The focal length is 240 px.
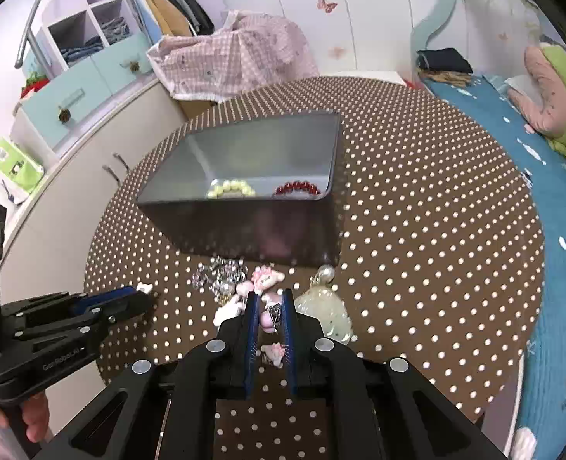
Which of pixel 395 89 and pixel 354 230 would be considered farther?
pixel 395 89

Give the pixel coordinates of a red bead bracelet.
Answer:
[296, 188]

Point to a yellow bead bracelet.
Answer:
(230, 188)

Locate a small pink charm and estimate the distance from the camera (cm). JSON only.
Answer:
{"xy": [274, 353], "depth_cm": 13.4}

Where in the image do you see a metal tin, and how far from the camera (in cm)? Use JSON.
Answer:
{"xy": [257, 225], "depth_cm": 14.1}

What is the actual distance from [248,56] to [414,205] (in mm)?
895

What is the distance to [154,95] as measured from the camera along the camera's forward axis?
0.859 m

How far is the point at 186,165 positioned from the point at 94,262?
0.602 ft

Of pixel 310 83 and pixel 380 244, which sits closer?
pixel 380 244

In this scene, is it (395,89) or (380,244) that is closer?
(380,244)

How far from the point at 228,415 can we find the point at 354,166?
9.11 inches

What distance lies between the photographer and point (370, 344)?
0.124 metres

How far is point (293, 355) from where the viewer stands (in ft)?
0.241

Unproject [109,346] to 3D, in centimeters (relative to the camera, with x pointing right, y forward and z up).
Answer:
(-15.8, 15.8, -10.6)

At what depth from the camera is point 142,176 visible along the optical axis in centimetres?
33.2

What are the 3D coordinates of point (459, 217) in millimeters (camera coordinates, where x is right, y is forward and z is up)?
(146, 159, 13)

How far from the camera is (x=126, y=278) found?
0.204 metres

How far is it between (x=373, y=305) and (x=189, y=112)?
1236 millimetres

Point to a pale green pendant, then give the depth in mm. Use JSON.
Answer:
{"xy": [324, 304], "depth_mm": 138}

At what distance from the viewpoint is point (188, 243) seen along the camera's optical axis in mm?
186

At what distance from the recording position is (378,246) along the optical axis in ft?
0.538

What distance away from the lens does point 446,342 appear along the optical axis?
4.33 inches
